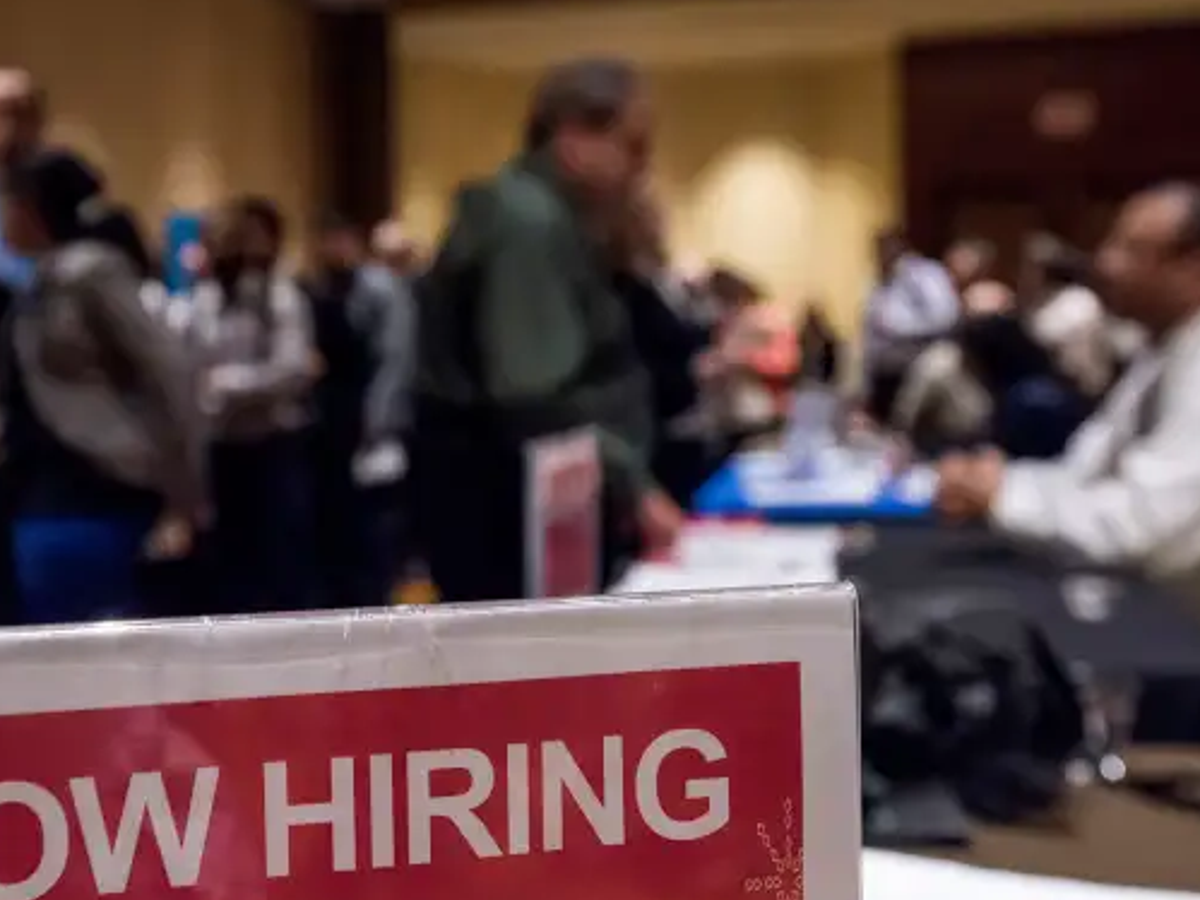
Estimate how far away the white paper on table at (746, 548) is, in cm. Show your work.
Endpoints: (672, 550), (838, 555)
Real size ≈ 23.6 cm
Size in pixels = √((838 - 672)² + (555 - 550)²) = 166 px
Focal length ≈ 1870 px
Distance from the camera = focal length × real size / size in pixels = 1870 × 23.6 / 166 = 265.9 cm
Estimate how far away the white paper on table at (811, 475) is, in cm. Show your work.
Endpoints: (737, 476), (891, 473)
Real size ≈ 31.5 cm
Size in pixels = √((891 - 737)² + (476 - 473)²) = 154 px
Distance from the camera = focal length × real size / size in pixels = 1870 × 31.5 / 154 = 382.5 cm
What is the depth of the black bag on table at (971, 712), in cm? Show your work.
Endpoints: (961, 613), (961, 842)
Real size ≈ 16.6 cm
Size in pixels = 842 - 613 = 229 px
Distance from the camera = focal length × real size / size in pixels = 1870 × 16.6 / 229 = 135.6 cm
